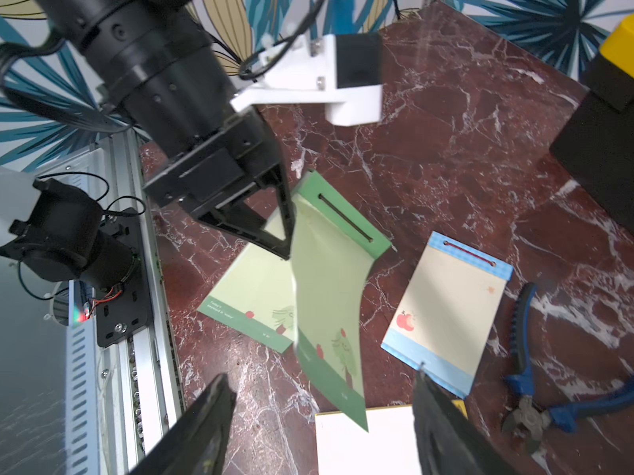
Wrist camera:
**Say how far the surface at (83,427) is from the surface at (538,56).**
87.1 cm

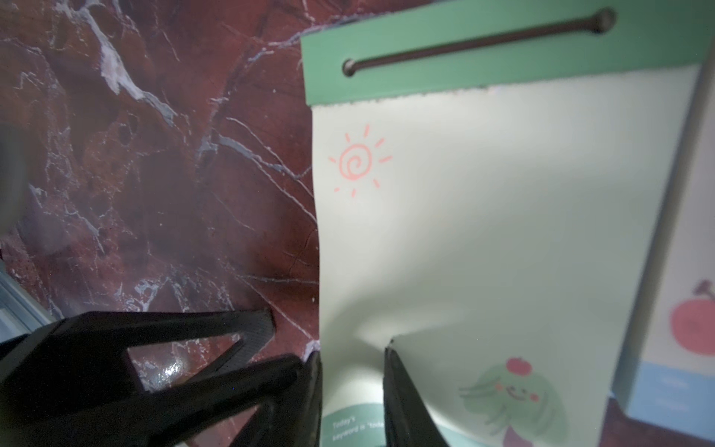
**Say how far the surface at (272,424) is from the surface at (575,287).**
8.7 cm

